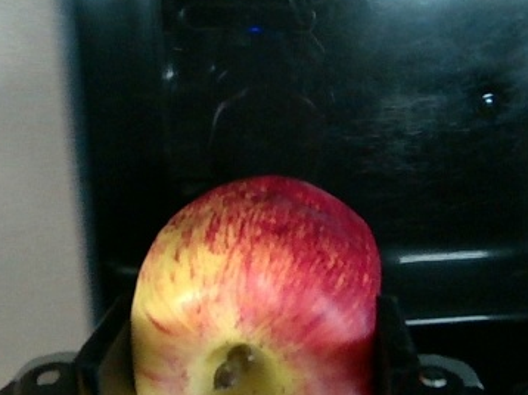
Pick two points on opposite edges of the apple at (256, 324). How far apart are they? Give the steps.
True size ≈ 5.8 cm
Endpoints: (131, 320), (374, 328)
Size in pixels = sqrt((374 - 131)^2 + (328 - 320)^2) = 243 px
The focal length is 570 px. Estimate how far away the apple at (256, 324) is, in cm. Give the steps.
Depth = focal length * true size / size in pixels = 570 * 5.8 / 243 = 13.6 cm
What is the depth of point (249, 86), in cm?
25.6
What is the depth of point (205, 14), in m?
0.249
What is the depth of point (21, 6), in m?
0.245
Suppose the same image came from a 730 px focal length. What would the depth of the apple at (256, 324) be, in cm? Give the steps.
Depth = focal length * true size / size in pixels = 730 * 5.8 / 243 = 17.4 cm
